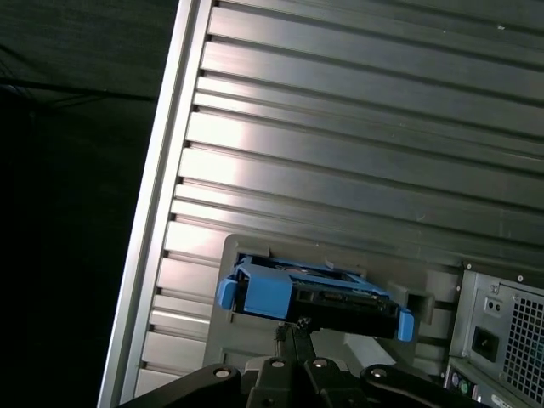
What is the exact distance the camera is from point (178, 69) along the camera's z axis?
0.361 meters

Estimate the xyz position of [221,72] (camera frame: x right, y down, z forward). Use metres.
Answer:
(-0.055, -0.147, 0.364)

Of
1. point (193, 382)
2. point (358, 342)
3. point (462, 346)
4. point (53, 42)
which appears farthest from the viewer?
point (53, 42)

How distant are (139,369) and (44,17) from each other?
1405 mm

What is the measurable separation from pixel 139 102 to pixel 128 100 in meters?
0.041

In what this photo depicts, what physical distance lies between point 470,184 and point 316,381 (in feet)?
1.118

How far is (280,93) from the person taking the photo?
364 millimetres

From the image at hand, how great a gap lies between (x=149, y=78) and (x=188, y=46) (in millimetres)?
955

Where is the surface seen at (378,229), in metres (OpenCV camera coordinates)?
(0.115, 0.023, 0.362)

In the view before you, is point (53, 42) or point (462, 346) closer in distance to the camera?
point (462, 346)

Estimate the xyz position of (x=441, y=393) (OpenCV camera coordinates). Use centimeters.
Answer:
(4.9, 5.4, 9.6)

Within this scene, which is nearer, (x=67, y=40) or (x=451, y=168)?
(x=451, y=168)

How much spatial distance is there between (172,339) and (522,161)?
1.399ft

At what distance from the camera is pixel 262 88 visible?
364 mm

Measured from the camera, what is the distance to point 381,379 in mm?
105

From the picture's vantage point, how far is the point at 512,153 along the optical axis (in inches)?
14.45

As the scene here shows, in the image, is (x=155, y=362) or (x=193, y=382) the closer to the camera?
(x=193, y=382)

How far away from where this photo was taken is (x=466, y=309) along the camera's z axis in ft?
1.142

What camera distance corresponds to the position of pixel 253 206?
36.0 cm

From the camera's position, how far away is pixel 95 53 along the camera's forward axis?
1.208 m

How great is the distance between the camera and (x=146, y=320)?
1.158 ft

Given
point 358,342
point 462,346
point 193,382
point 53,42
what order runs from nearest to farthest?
1. point 193,382
2. point 358,342
3. point 462,346
4. point 53,42

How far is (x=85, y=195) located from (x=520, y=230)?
4.075ft
